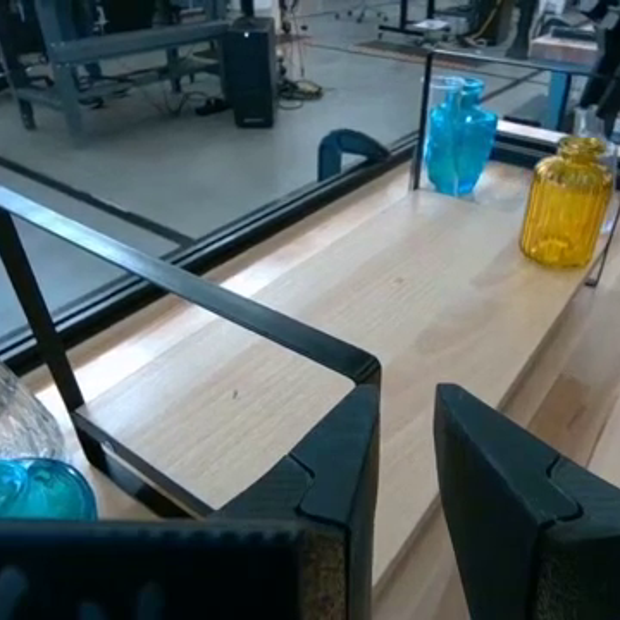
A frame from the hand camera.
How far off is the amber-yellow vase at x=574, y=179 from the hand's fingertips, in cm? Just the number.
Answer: 37.9
